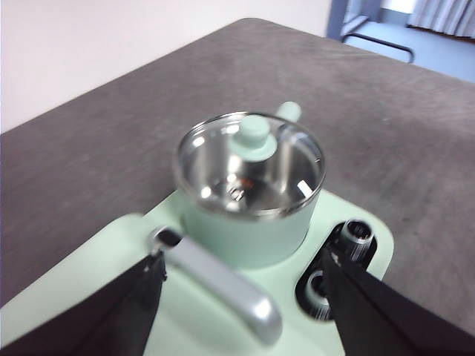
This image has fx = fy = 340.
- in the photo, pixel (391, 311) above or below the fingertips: Below.
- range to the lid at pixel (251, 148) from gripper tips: 226 millimeters.
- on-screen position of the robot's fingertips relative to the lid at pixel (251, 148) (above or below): Below.
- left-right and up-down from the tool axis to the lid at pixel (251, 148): Right by 7 millimeters, then down by 20 millimeters.
